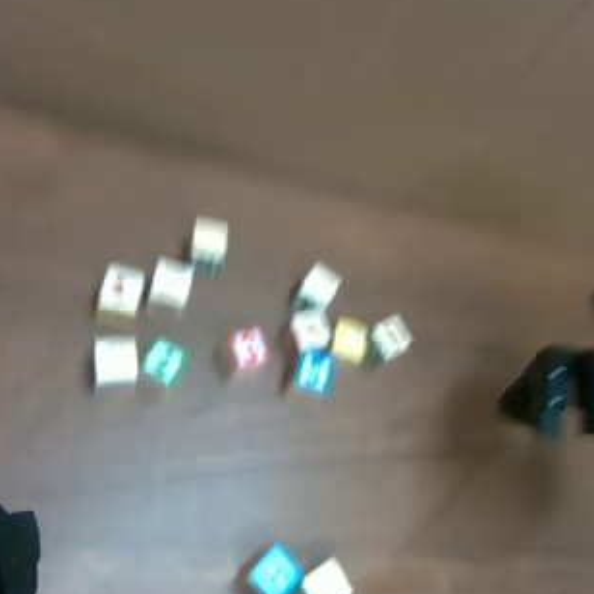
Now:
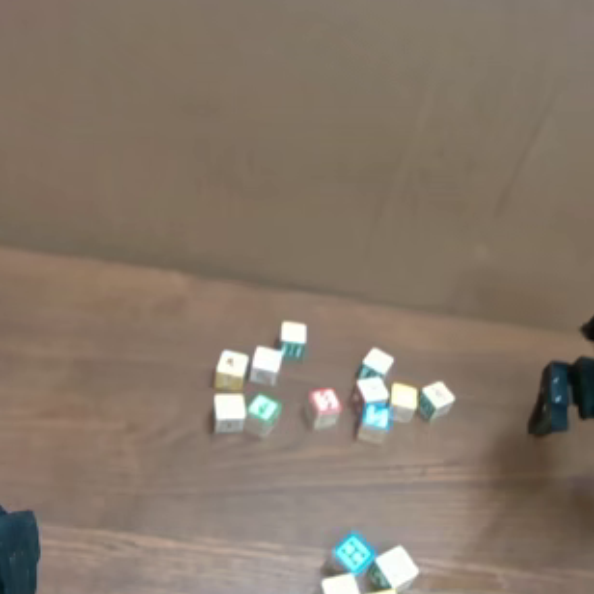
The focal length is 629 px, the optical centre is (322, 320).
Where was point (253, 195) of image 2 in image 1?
[160, 27]
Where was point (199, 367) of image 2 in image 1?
[73, 286]
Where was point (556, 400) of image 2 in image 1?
[553, 400]
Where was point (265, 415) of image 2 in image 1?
[166, 376]
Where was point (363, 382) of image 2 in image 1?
[299, 318]
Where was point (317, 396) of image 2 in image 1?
[238, 341]
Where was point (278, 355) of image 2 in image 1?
[187, 274]
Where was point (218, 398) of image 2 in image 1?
[101, 343]
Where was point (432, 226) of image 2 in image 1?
[414, 104]
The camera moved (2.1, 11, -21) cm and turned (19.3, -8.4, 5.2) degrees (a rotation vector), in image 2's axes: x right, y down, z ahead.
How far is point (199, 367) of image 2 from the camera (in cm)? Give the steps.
In image 1: (73, 286)
Lens distortion: small
Without the rotation = (73, 286) rotated by (-19.3, 8.4, -5.2) degrees = (174, 518)
Disparity in y = 518 - 367 = 151 px
Pixels from centre = 518 - 320 = 198 px
Depth = (focal length × move down - pixels from centre × move ahead) / disparity = (629 × 11 - 198 × (-21)) / 151 = (6919 - (-4158)) / 151 = 11077 / 151 = 73.4 cm
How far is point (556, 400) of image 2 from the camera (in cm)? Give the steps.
In image 1: (553, 400)
Lens distortion: small
Without the rotation = (553, 400) rotated by (-19.3, 8.4, -5.2) degrees = (716, 618)
Disparity in y = 618 - 400 = 218 px
Pixels from centre = 618 - 320 = 298 px
Depth = (focal length × move down - pixels from centre × move ahead) / disparity = (629 × 11 - 298 × (-21)) / 218 = (6919 - (-6258)) / 218 = 13177 / 218 = 60.4 cm
